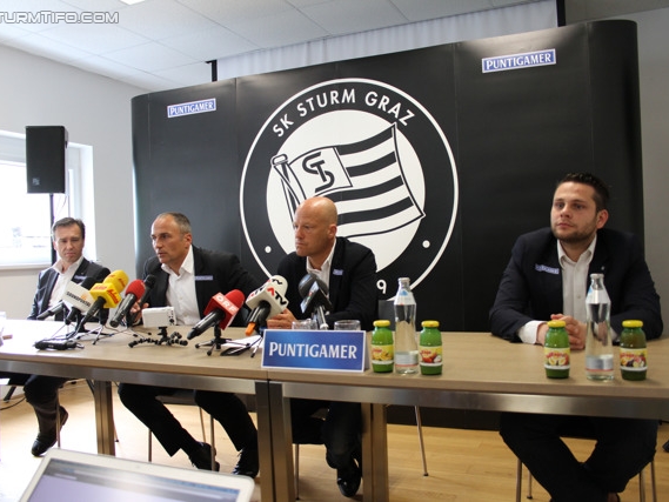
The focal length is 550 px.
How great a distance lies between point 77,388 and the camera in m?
4.56

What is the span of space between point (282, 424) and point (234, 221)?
2521 mm

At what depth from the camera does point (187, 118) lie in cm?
404

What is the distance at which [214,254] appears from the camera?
281cm

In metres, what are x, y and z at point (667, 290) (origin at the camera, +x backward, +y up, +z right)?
(-4.07, -0.29, 2.44)

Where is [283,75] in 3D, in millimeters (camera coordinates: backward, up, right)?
(-3681, 1167, -337)

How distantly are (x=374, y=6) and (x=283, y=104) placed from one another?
1.05 meters

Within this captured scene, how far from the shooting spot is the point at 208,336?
7.00ft

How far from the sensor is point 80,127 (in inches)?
199

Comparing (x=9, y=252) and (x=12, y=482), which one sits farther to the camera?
(x=9, y=252)

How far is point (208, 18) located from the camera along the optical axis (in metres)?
4.09

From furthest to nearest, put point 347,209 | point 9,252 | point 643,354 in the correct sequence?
point 9,252, point 347,209, point 643,354

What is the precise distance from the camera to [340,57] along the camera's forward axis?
4.61 meters

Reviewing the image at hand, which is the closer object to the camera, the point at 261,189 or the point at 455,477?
the point at 455,477

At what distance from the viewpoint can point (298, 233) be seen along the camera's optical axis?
7.76 ft

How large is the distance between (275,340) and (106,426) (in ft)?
4.43

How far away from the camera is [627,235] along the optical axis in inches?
75.9

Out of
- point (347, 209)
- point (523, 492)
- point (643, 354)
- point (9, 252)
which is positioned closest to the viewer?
point (643, 354)

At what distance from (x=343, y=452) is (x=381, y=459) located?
172mm

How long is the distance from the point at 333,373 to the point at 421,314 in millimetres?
1923

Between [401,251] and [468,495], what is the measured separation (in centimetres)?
144

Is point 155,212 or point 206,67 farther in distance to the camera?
point 206,67

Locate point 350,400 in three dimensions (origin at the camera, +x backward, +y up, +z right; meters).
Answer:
(-1.38, -0.37, 0.04)
